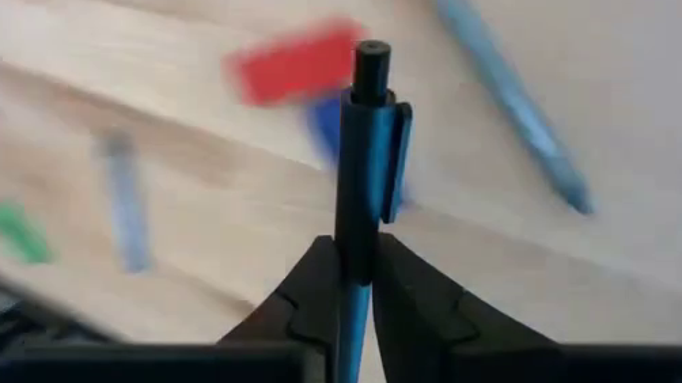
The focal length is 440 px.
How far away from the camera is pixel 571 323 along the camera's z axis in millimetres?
185

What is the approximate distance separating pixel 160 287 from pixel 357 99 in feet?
0.764

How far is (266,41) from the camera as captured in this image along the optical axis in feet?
0.547

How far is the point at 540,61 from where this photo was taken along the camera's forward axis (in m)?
0.141

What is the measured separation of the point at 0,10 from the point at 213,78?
0.408 feet

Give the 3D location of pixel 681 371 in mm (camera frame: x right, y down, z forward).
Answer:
(27, 14, 37)

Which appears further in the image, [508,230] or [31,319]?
[31,319]

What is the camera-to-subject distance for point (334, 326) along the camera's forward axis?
2.53 inches

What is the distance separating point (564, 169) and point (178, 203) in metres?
0.178

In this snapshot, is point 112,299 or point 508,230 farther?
point 112,299

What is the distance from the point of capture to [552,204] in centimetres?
16.3

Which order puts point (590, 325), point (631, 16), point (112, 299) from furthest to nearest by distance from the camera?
point (112, 299), point (590, 325), point (631, 16)

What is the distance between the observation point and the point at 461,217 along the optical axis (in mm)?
177

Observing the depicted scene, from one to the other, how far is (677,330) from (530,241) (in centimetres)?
6.1

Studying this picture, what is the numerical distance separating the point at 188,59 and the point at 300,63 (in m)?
0.054

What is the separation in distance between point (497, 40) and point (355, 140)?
0.082 m

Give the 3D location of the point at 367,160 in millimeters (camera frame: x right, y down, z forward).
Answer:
(5, -6, 87)

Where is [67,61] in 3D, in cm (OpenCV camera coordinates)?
(-13.6, -6.4, 20.5)

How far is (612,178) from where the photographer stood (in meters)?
0.152

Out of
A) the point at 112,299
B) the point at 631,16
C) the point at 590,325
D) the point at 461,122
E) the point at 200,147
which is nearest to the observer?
the point at 631,16

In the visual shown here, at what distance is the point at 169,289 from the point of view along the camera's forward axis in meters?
0.269

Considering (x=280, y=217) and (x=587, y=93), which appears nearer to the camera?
(x=587, y=93)

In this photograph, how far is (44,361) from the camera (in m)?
0.033
